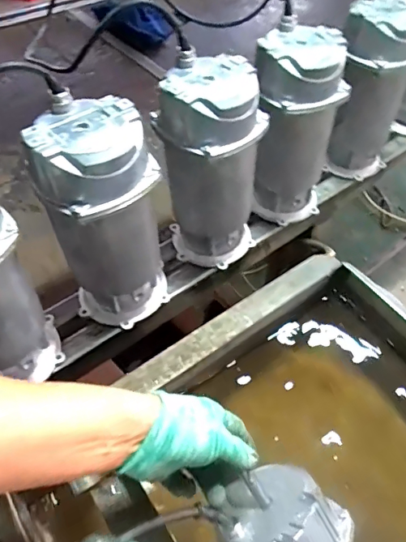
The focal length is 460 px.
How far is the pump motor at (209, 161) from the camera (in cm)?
65.5
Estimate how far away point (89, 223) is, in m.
0.523
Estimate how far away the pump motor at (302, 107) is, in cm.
71.5
